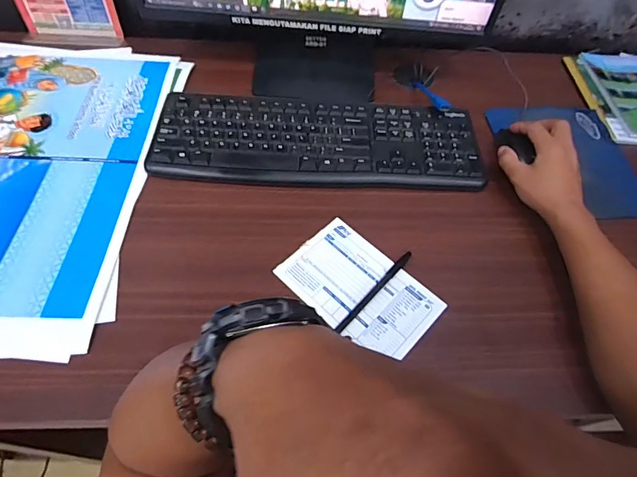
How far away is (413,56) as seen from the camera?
0.647 m

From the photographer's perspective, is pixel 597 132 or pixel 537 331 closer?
pixel 537 331

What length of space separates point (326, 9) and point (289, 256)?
0.358 m

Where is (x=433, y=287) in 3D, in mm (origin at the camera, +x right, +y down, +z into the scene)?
(131, 56, 450)

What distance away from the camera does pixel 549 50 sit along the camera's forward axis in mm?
741

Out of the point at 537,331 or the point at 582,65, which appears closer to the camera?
the point at 537,331

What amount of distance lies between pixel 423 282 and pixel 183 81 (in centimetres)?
46.8

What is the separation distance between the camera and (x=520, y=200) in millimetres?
506

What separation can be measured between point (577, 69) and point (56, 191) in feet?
2.724

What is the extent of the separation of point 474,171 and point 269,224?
276mm

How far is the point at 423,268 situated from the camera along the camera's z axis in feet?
1.510

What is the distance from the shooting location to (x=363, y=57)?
69.4 centimetres

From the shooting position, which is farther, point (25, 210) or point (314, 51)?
point (314, 51)

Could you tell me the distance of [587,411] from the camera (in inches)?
15.18

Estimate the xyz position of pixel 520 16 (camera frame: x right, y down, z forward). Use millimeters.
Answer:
(353, -389, 690)

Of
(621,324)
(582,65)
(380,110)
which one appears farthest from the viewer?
(582,65)

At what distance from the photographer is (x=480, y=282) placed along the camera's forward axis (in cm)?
46.0

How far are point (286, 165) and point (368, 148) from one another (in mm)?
113

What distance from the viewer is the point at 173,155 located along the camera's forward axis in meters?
0.500

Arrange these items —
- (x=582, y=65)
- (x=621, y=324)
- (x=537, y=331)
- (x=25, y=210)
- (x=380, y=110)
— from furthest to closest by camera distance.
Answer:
(x=582, y=65) > (x=380, y=110) > (x=25, y=210) > (x=537, y=331) > (x=621, y=324)

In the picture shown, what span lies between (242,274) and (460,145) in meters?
0.343

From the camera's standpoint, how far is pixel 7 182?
0.485 metres

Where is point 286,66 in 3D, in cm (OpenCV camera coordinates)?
(-5.0, -26.8, 61.5)
